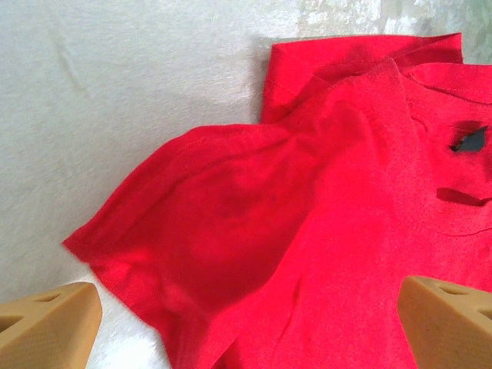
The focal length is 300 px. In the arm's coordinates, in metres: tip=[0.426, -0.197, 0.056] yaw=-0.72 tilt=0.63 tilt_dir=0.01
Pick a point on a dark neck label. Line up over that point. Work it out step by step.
Dark neck label: at (470, 141)
Where the gripper would land: (218, 271)
Error right in the image ≈ 0.154 m
Error up in the image ≈ 0.054 m
Image right, in the arm's axes = (cos(yaw), sin(yaw)) = (cos(-0.72), sin(-0.72)) = (0.752, -0.659)
Image up, in the arm's axes = (-sin(yaw), cos(yaw)) = (0.659, 0.752)
Move = error right · image right + error up · image up = 0.154 · (0.752, -0.659) + 0.054 · (0.659, 0.752) = (0.151, -0.061) m
New position = tip + move = (0.426, -0.197) + (0.151, -0.061) = (0.577, -0.258) m
Distance to move = √(0.151² + (-0.061)²) = 0.163 m
Lined up before the move (within 0.02 m)? 0.163 ≥ 0.02, so no
